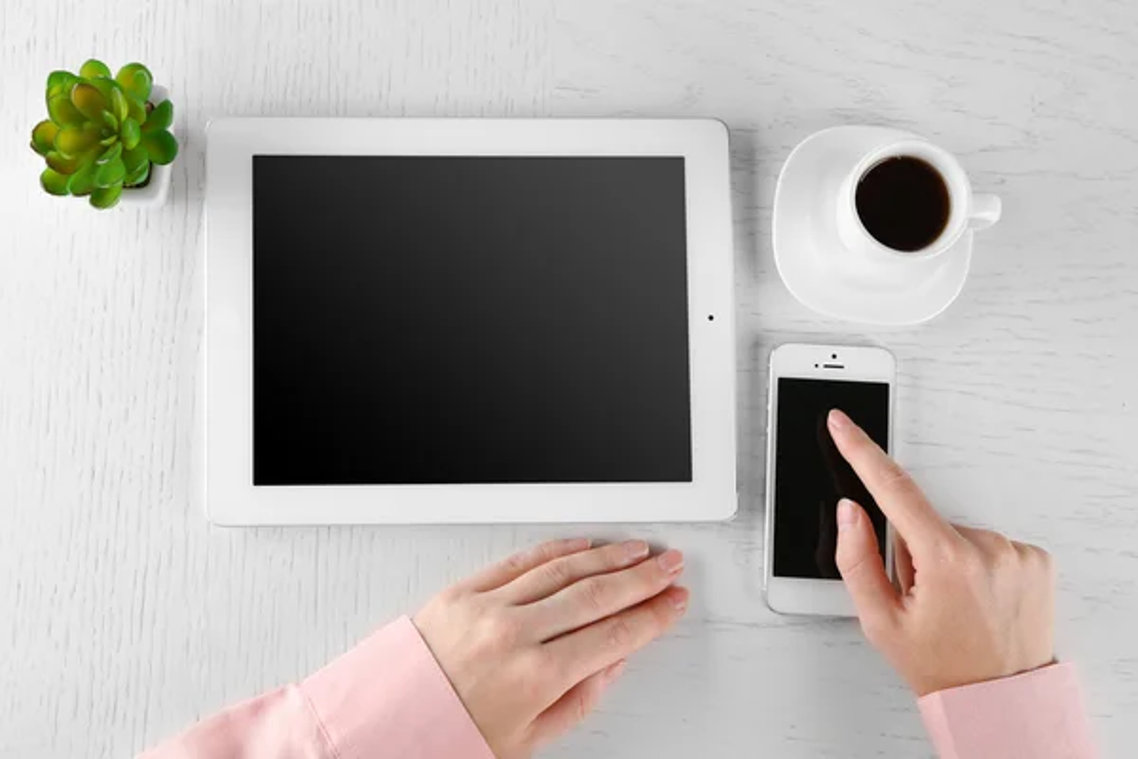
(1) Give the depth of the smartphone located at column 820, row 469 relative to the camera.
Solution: About 70.3 centimetres from the camera.
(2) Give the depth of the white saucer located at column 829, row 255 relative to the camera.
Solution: About 69.3 centimetres from the camera.
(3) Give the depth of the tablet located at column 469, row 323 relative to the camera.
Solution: About 69.5 centimetres from the camera.
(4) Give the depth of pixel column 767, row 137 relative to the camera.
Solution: About 72.2 centimetres from the camera.
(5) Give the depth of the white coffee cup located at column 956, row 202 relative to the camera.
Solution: About 66.1 centimetres from the camera.
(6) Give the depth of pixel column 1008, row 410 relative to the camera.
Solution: About 71.8 centimetres from the camera.
